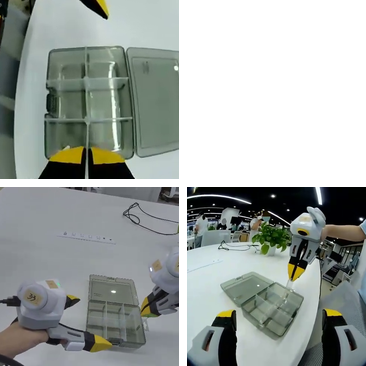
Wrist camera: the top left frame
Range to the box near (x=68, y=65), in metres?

0.245 m

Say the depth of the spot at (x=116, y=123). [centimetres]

21.2 cm

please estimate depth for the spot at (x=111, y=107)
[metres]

0.220 m

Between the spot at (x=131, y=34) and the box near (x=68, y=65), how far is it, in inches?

5.6 in

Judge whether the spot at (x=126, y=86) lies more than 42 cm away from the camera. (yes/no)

no

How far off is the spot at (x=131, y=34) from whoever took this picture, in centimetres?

25.9 cm

